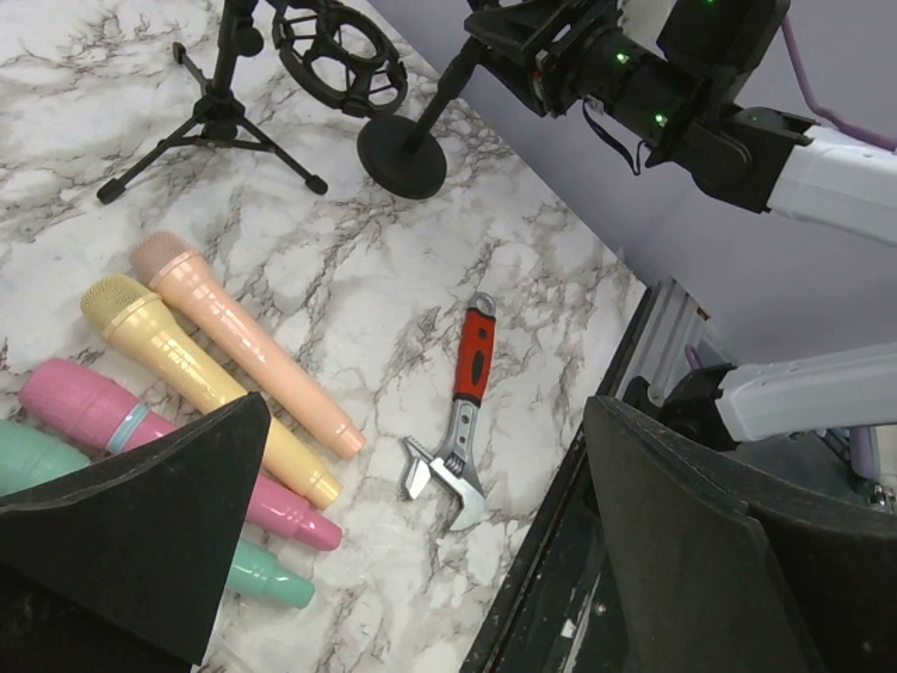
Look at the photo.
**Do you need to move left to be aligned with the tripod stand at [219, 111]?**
Yes.

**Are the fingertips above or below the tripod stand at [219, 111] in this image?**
Below.

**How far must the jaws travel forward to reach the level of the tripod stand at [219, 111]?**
36.7 centimetres.

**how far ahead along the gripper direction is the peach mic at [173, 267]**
22.5 centimetres.

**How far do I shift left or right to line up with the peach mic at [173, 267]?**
Left: 20.3 centimetres.

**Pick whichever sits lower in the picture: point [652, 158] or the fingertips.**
The fingertips.

